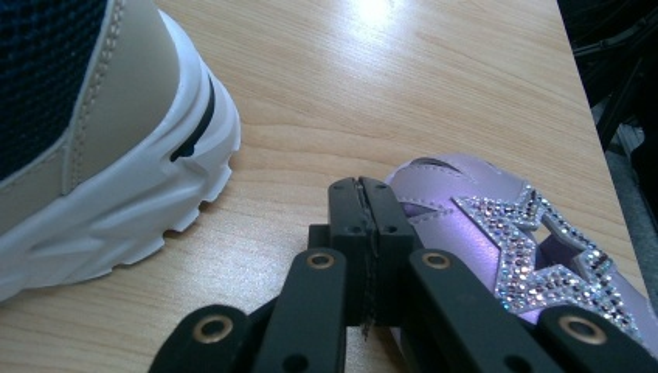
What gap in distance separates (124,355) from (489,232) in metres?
0.105

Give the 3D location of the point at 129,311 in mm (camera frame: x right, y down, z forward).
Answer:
(-60, 38, 101)

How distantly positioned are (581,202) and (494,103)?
69 millimetres

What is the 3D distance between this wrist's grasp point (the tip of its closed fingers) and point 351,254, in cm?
3.8

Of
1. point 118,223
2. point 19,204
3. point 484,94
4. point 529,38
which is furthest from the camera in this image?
point 529,38

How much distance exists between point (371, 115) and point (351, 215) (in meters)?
0.094

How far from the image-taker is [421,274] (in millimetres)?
65

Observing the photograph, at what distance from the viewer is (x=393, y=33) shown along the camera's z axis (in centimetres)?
20.4

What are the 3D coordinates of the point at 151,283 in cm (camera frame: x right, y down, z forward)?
(-5.6, 3.1, 10.7)

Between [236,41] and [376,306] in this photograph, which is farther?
[236,41]

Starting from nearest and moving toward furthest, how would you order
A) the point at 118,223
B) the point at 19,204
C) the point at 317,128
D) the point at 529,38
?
the point at 19,204 < the point at 118,223 < the point at 317,128 < the point at 529,38

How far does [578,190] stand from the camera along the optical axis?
0.173 meters

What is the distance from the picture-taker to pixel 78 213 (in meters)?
0.080

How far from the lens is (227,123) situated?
11.7cm

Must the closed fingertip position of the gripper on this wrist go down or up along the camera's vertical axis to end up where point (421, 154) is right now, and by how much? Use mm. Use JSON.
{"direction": "up", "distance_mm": 21}

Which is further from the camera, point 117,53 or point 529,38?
point 529,38

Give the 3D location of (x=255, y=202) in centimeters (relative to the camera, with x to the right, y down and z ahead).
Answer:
(-2.8, 0.6, 12.9)

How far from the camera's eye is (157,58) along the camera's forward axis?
0.275 feet

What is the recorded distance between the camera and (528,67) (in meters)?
0.219

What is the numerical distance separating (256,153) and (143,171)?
0.180ft

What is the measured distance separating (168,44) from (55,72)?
0.037 meters

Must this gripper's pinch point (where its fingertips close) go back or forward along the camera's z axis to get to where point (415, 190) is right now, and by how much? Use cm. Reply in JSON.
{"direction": "back", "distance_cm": 1.9}

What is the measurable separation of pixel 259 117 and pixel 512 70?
16.7 cm

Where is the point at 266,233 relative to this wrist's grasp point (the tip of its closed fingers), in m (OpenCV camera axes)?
(-0.031, 0.011, 0.011)

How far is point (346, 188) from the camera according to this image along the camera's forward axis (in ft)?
0.317

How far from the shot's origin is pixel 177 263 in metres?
0.112
